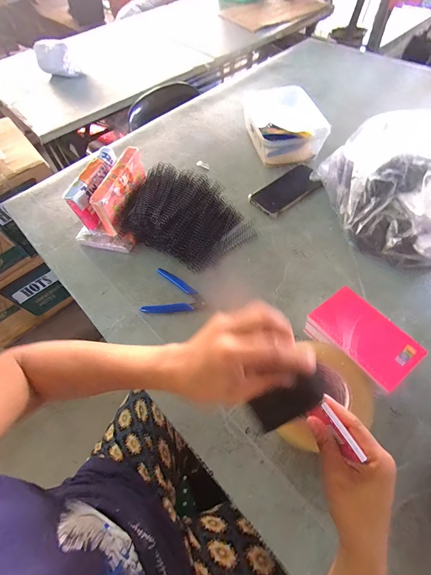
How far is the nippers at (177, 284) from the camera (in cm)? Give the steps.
Edges: (140, 308), (199, 307)
Actual span ≈ 10.5 cm
Apparent span = √((199 − 140)² + (308 − 307)²) = 59 px
Focal length ≈ 260 px
Distance from the camera = focal length × actual span ÷ apparent span = 260 × 10.5 ÷ 59 = 46.3 cm
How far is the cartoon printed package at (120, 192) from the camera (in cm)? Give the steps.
Edges: (137, 148), (102, 224)
Actual span ≈ 16.2 cm
Apparent span = √((137 − 102)² + (224 − 148)²) = 84 px
Distance from the camera = focal length × actual span ÷ apparent span = 260 × 16.2 ÷ 84 = 50.1 cm
